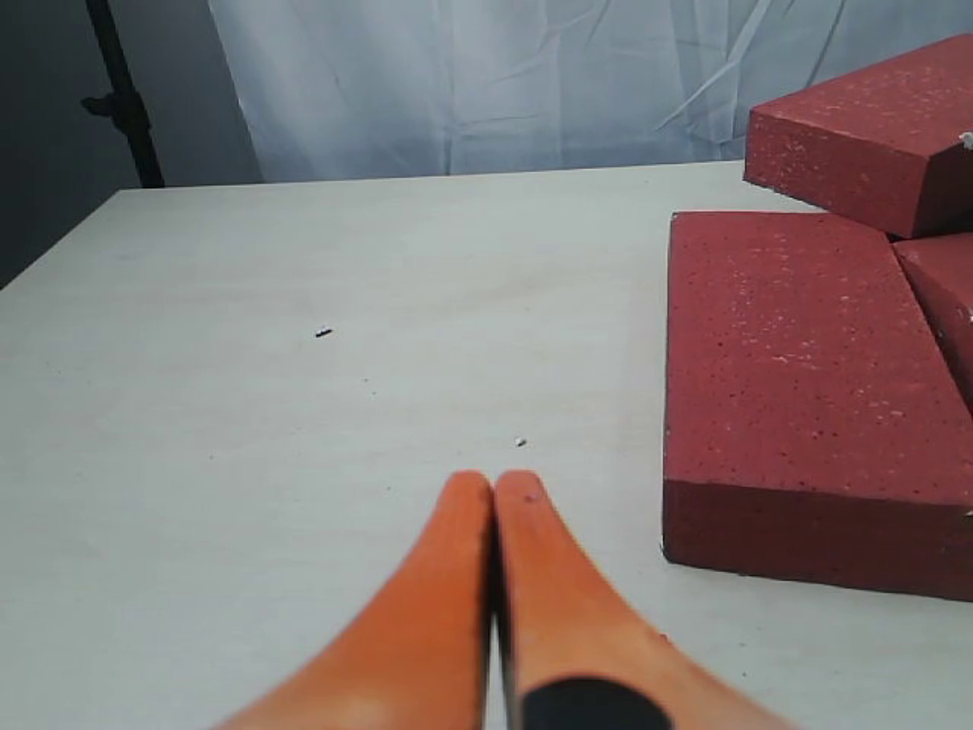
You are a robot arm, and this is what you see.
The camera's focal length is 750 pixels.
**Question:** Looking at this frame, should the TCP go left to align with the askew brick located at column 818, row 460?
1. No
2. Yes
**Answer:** 1.

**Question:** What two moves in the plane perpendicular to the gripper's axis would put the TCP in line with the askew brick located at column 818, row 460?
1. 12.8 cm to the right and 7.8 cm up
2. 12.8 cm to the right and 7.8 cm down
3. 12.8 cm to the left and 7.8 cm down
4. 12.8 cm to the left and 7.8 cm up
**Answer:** 2.

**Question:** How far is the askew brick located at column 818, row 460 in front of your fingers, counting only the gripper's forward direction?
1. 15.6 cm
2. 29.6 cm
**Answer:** 1.

